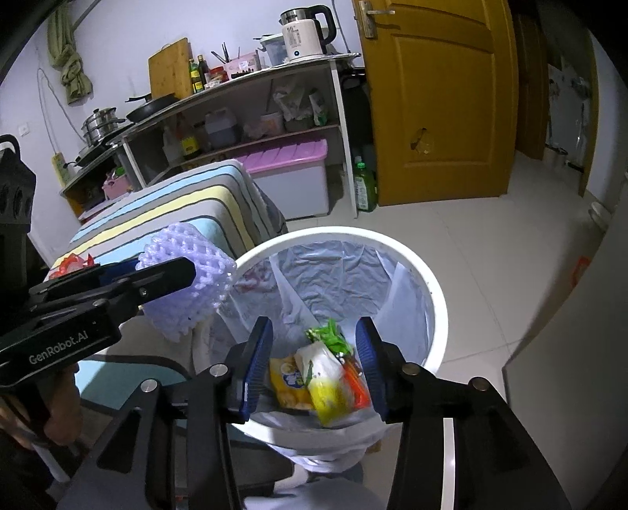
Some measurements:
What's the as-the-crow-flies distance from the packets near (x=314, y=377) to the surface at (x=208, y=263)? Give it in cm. 24.1 cm
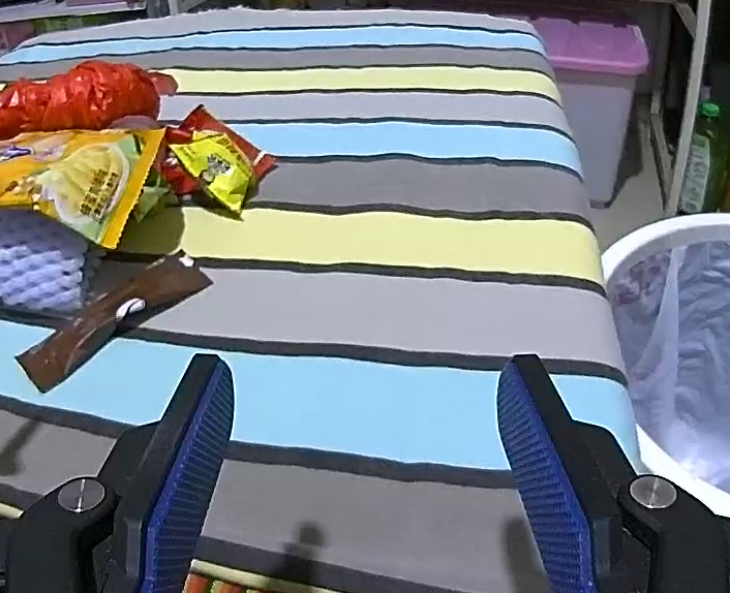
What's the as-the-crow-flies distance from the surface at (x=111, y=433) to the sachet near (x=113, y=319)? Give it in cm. 5.8 cm
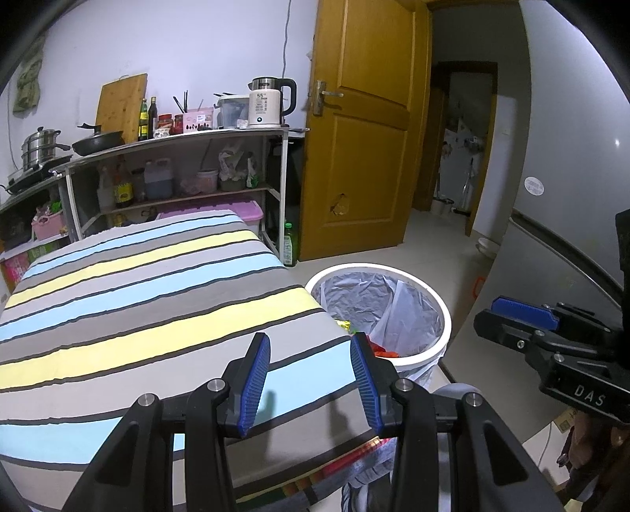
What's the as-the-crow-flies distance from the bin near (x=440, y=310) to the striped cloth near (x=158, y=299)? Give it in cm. 43.7 cm
